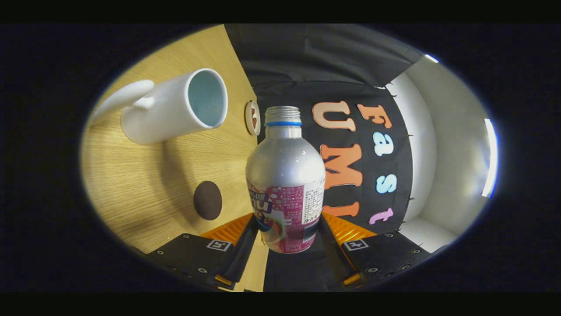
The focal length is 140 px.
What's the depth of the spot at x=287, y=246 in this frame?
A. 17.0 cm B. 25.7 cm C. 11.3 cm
C.
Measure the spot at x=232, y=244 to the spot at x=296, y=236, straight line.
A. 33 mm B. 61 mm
B.
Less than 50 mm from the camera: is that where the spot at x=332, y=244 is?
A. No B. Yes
A.
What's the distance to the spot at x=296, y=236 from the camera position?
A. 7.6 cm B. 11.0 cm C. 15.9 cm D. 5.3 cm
B.
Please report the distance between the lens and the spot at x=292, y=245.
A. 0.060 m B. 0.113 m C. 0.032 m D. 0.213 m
B.
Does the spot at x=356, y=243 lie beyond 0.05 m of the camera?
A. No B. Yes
B.
